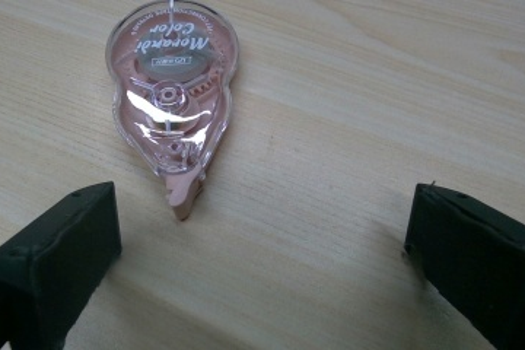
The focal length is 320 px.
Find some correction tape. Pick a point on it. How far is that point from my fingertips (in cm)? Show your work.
Where the fingertips would meet: at (259, 193), depth ~ 11.2 cm
Correction tape: at (174, 47), depth ~ 12.1 cm
Forward = object depth - fingertip depth = 12.1 - 11.2 = 0.9 cm
Right of the fingertips ~ -3.2 cm
Down from the fingertips ~ -5.5 cm
Distance = sqrt(forward**2 + right**2 + down**2) = sqrt(0.9**2 + (-3.2)**2 + (-5.5)**2) = 6.4 cm
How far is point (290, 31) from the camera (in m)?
0.148
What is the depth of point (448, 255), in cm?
7.4
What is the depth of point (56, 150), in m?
0.119
